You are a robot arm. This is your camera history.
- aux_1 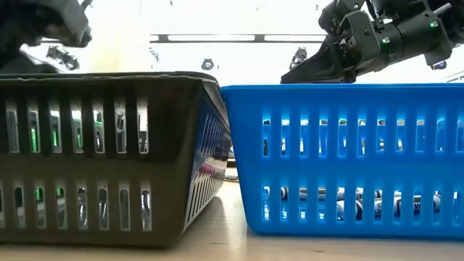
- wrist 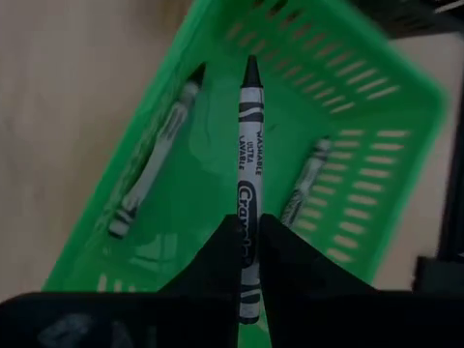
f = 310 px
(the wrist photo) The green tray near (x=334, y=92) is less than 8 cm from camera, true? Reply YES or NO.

NO

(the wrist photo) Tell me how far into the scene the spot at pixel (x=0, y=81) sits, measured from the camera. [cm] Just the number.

12.5

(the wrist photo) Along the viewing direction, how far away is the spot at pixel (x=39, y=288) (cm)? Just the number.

13.5

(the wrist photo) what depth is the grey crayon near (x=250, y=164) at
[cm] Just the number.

10.0

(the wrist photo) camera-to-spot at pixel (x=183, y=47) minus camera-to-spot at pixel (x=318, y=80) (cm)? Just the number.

-5.5

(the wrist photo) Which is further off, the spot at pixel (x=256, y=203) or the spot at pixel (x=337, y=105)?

spot at pixel (x=337, y=105)

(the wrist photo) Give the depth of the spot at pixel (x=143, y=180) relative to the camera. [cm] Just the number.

14.1

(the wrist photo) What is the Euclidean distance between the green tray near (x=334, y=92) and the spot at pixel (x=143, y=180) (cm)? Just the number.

10.2

